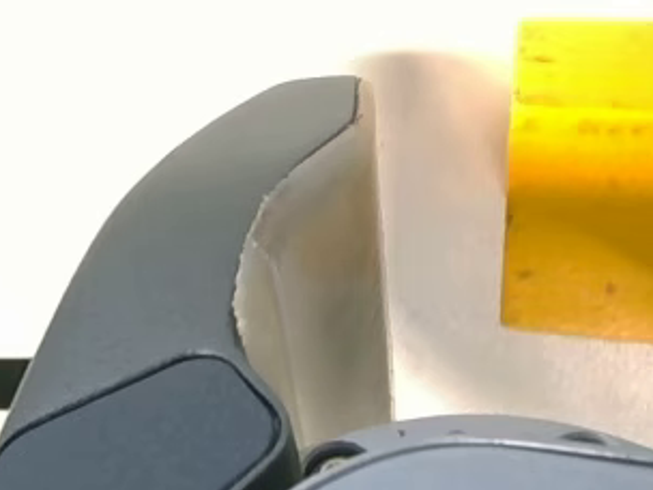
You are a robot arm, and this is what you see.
Could you estimate how far the point at (74,246) is from the camera?
[A] 33 cm [B] 20 cm [C] 53 cm
[B]
Looking at this photo, is the yellow cube at (651,181) farther from the camera than the point at (583,11)?
[A] Yes [B] No
[B]
the camera and the point at (140,149) more than 40 cm apart?
[A] No [B] Yes
[A]
In this photo, does the point at (121,480) lie less than 10 cm from the point the shot was taken from?
[A] No [B] Yes
[B]
What's the distance from my viewpoint to the point at (202,319)?
[A] 22 cm [B] 8 cm [C] 5 cm [D] 13 cm
[B]
Please tell me the depth of the point at (134,368) as seen from the camera.
[A] 4 cm [B] 8 cm [C] 14 cm
[B]
What's the depth of the point at (33,52) in this frame?
[A] 17 cm [B] 8 cm
[A]
